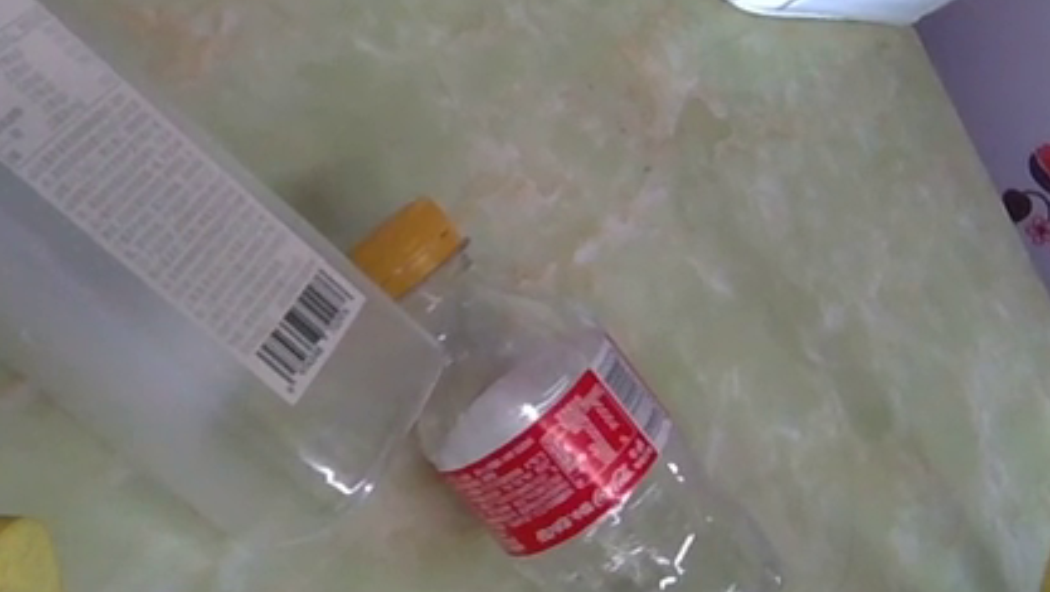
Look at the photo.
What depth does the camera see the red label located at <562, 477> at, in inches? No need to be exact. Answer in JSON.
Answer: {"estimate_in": 10}
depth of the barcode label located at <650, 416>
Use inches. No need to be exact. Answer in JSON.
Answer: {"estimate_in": 11}
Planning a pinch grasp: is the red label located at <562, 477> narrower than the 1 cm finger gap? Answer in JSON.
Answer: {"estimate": false}
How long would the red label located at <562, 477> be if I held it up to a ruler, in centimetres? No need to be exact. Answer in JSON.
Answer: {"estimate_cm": 5}
